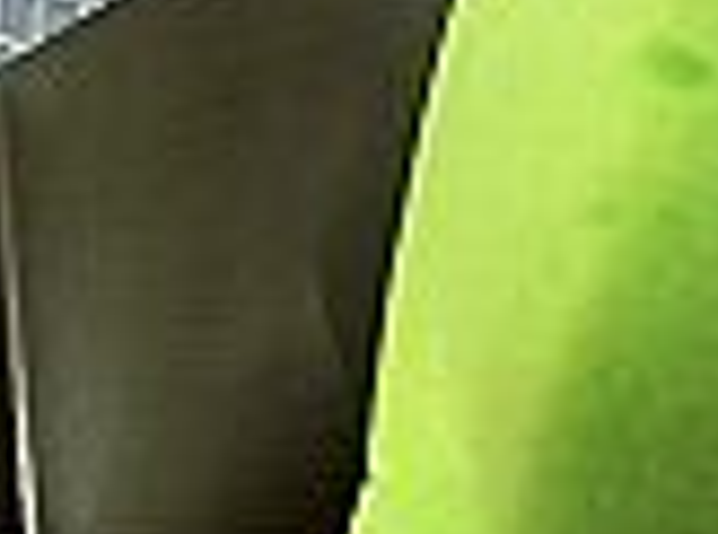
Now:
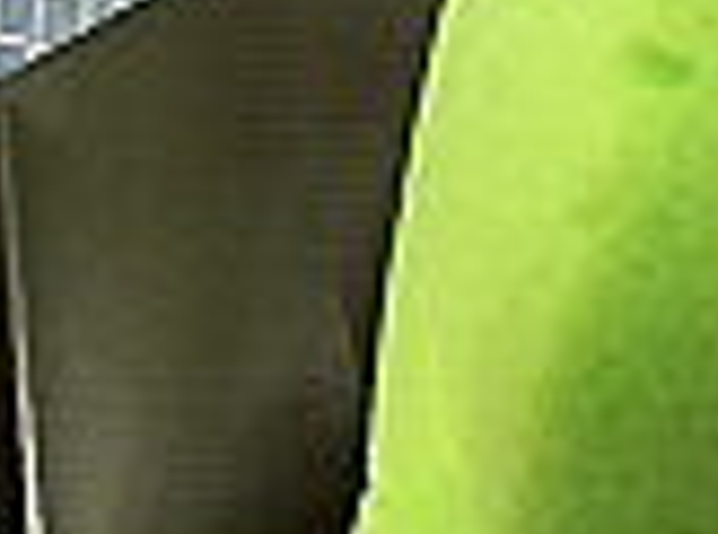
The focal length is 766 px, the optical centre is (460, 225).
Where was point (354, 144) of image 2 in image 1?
[326, 127]
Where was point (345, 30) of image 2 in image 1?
[317, 18]
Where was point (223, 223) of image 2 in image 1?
[207, 207]
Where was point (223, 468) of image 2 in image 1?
[208, 443]
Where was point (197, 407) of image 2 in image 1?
[182, 385]
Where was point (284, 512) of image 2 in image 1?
[266, 484]
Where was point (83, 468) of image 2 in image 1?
[74, 446]
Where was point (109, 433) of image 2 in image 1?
[99, 412]
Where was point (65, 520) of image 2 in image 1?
[58, 497]
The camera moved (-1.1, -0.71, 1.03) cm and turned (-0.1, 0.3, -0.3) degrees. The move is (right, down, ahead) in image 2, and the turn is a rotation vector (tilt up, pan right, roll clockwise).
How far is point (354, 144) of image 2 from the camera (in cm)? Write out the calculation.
Match in image 1: (326, 127)
Lens distortion: small
Corrected for the turn = (326, 127) rotated by (0.1, -0.3, 0.3) degrees = (322, 125)
Parallax in x = 322 − 354 = -32 px
Pixels from centre = 322 − 460 = -138 px
Depth = (focal length × move right − pixels from centre × move ahead) ÷ parallax = (766 × (-1.1) − (-138) × 1.03) ÷ (-32) = (-842.6 − (-142.14)) ÷ (-32) = -700.46 ÷ (-32) = 21.9 cm
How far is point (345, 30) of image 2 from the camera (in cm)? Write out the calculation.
Match in image 1: (317, 18)
Lens distortion: small
Corrected for the turn = (317, 18) rotated by (0.1, -0.3, 0.3) degrees = (314, 16)
Parallax in x = 314 − 345 = -31 px
Pixels from centre = 314 − 460 = -146 px
Depth = (focal length × move right − pixels from centre × move ahead) ÷ parallax = (766 × (-1.1) − (-146) × 1.03) ÷ (-31) = (-842.6 − (-150.38)) ÷ (-31) = -692.22 ÷ (-31) = 22.3 cm
